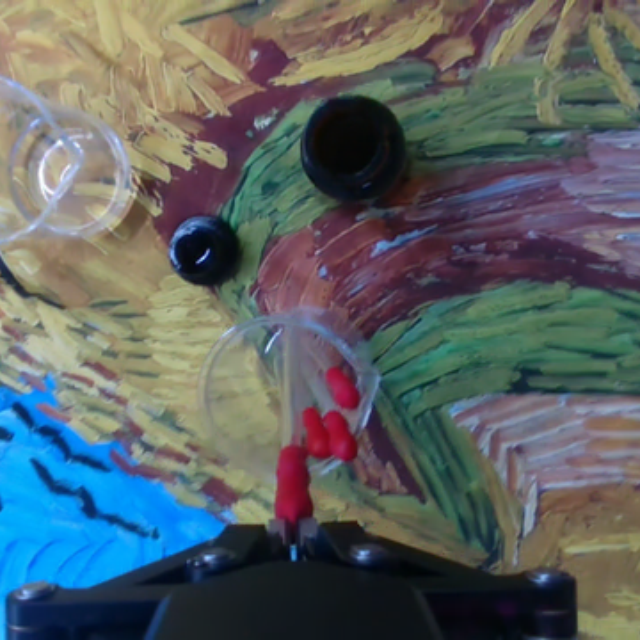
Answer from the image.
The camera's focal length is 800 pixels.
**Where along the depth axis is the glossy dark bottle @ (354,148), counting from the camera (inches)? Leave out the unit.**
15.6

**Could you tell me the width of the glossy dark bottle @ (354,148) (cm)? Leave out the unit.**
5.3

